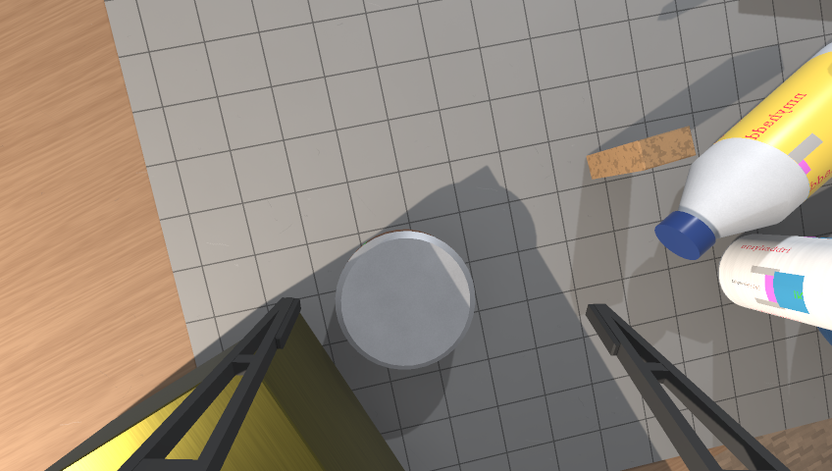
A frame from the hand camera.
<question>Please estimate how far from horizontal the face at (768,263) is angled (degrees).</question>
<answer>90</answer>
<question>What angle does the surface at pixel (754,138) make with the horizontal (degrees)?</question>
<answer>59</answer>
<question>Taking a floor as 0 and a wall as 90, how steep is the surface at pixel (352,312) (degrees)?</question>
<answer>0</answer>
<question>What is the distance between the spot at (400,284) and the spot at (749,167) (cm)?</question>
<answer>21</answer>
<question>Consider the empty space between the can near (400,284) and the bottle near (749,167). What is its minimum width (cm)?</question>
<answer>13</answer>
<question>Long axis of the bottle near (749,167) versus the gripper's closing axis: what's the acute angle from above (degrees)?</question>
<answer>42</answer>
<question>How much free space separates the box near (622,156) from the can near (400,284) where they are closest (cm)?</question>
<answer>11</answer>
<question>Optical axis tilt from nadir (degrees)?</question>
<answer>5</answer>
